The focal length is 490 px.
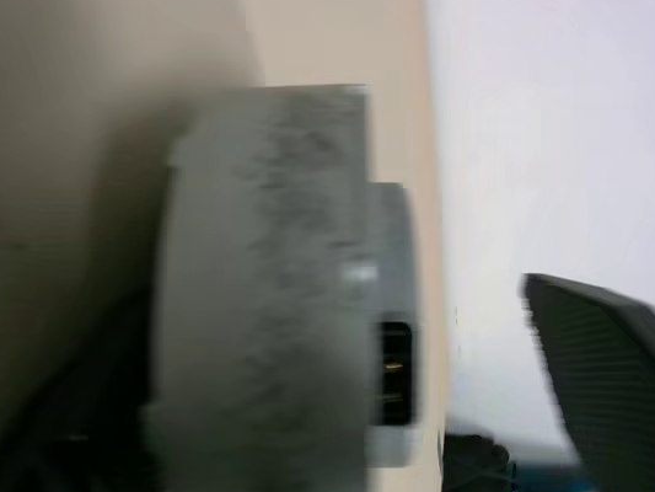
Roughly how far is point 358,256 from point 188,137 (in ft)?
0.106

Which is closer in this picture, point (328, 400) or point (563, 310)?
point (328, 400)

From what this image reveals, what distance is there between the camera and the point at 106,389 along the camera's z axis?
6.1cm

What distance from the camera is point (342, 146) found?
0.235 feet

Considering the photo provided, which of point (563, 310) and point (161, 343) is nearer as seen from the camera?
point (161, 343)

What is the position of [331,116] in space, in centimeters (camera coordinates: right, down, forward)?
(0.1, -2.0, 7.6)

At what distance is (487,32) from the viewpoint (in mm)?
411

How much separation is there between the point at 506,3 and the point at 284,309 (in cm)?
41.7

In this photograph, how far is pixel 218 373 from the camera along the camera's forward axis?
0.200ft

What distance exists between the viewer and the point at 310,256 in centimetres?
6.6

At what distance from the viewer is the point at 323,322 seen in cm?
6.3

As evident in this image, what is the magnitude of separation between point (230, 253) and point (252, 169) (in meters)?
0.013

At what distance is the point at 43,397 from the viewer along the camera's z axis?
2.39 inches

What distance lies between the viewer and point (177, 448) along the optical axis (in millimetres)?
62

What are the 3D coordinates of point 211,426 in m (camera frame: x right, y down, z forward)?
(-0.015, 0.023, 0.061)

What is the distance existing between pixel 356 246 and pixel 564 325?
0.150 ft

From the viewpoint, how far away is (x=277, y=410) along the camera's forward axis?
0.061 metres

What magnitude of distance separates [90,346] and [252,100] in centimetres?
4.5

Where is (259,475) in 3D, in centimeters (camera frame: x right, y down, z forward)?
(-0.9, 3.0, 6.2)

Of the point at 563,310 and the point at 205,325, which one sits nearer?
the point at 205,325

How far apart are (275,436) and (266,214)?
0.029m
